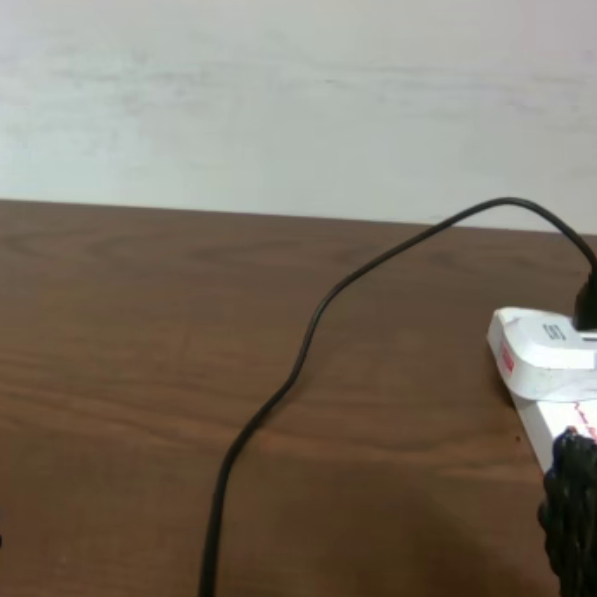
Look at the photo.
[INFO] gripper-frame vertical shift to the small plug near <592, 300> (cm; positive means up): -6.4
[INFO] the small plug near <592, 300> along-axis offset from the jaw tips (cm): 23.0
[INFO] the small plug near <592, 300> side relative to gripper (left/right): right
